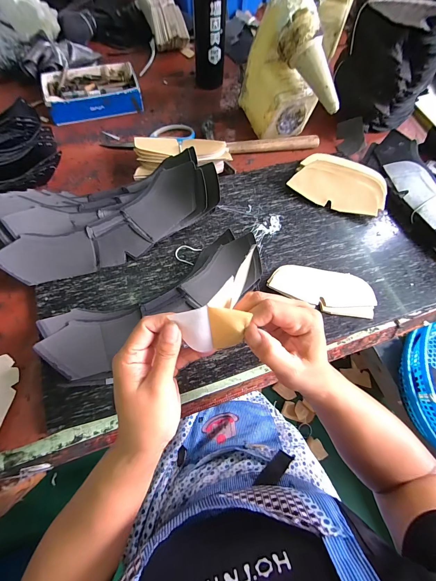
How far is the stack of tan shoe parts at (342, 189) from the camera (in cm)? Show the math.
Opposite edges: (289, 179), (384, 209)
Actual size ≈ 18.9 cm
Size in the image = √((384 − 289)² + (209 − 179)²) = 100 px
Focal length ≈ 270 px
Distance = focal length × actual size ÷ size in the image = 270 × 18.9 ÷ 100 = 51.0 cm
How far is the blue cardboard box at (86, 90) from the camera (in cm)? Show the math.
Opposite edges: (43, 101), (139, 85)
Actual size ≈ 20.9 cm
Size in the image = √((139 − 43)² + (101 − 85)²) = 97 px
Distance = focal length × actual size ÷ size in the image = 270 × 20.9 ÷ 97 = 58.2 cm
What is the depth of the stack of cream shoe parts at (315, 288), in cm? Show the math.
Opposite edges: (266, 281), (376, 300)
Actual size ≈ 18.2 cm
Size in the image = √((376 − 266)² + (300 − 281)²) = 112 px
Distance = focal length × actual size ÷ size in the image = 270 × 18.2 ÷ 112 = 43.9 cm
